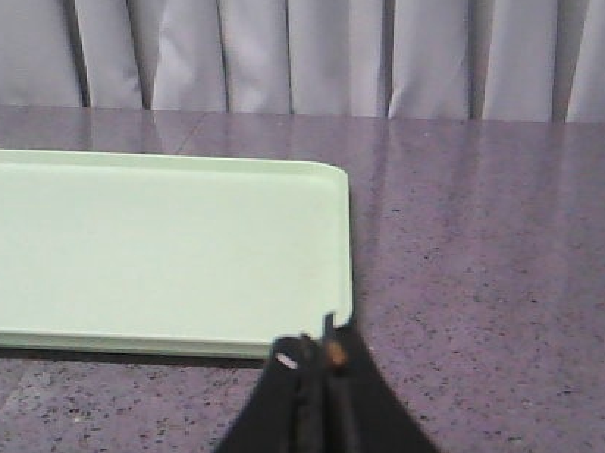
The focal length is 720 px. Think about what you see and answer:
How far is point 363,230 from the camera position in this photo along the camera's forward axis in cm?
45.9

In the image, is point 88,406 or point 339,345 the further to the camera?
point 88,406

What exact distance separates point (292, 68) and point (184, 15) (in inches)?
4.82

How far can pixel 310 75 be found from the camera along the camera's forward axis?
731 millimetres

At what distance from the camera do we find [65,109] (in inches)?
28.99

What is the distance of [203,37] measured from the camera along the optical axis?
2.412 ft

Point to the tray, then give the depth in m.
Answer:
[91,244], 0.419 m

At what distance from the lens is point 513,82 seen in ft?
2.383

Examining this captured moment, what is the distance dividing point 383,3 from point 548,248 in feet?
1.157

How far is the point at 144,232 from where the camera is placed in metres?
0.439

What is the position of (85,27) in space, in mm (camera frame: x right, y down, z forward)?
(-223, -205, 738)

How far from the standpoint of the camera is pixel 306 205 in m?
0.493

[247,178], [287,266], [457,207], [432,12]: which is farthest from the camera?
[432,12]

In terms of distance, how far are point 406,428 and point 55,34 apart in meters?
0.743

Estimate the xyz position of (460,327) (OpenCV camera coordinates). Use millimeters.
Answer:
(76, 48, 349)

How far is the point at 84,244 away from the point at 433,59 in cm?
43.4

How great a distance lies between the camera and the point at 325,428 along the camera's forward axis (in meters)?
0.092

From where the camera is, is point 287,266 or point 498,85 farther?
point 498,85
